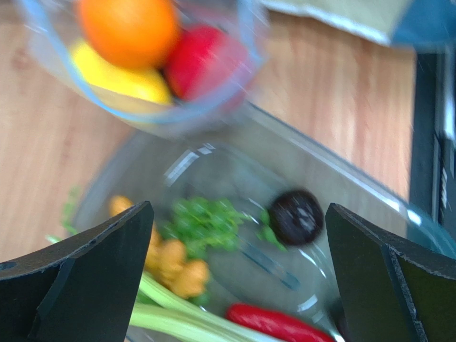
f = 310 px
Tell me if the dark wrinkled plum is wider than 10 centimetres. no
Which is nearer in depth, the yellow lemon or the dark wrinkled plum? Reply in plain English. The yellow lemon is nearer the lens.
